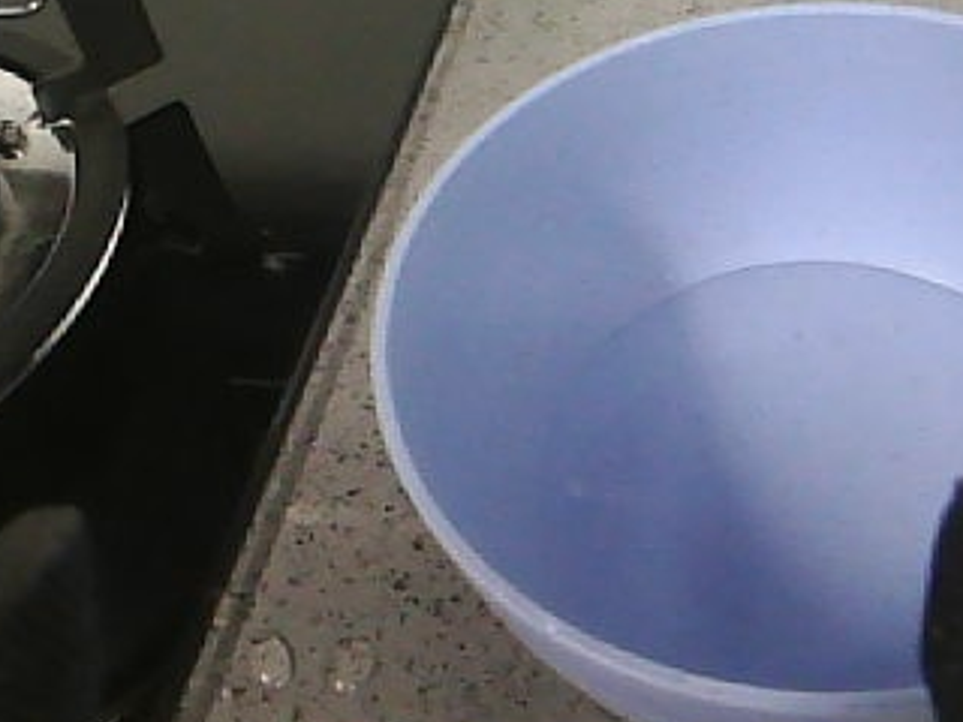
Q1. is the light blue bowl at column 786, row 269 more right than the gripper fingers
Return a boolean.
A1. True

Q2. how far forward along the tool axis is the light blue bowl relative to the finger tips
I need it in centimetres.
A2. Estimated 19.6 cm.

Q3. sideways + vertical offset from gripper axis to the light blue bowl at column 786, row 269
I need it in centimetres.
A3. The gripper should go 6.0 cm to the right and 5.6 cm down.

